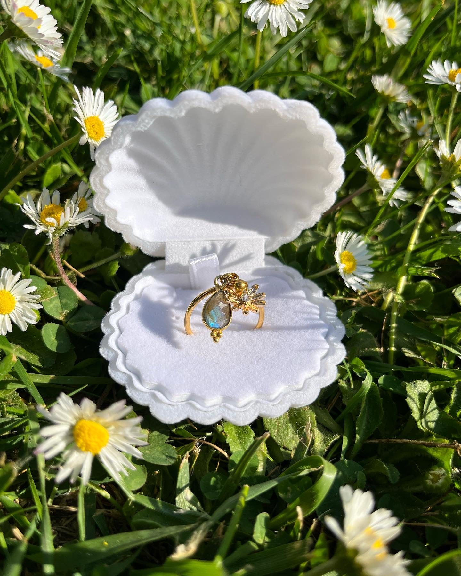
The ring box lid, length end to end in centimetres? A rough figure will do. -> 6 cm
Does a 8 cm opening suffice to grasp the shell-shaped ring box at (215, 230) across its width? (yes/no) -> yes
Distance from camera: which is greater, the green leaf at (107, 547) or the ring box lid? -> the ring box lid
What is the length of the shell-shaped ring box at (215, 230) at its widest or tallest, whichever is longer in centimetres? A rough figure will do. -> 8 cm
